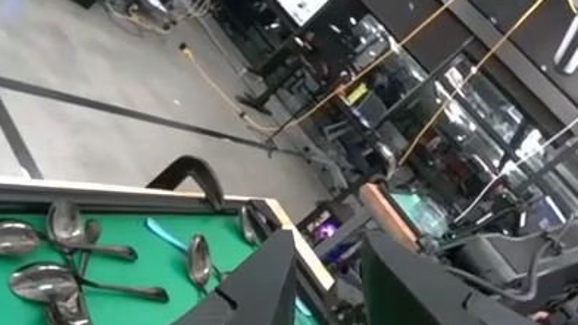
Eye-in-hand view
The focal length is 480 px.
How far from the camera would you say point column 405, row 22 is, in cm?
481.0 cm

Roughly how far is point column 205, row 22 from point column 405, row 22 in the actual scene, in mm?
2212 mm

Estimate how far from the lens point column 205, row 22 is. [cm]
541.9 cm

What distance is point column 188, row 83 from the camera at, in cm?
375.3 cm

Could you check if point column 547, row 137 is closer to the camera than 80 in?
no

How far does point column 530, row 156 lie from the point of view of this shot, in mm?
4354 mm

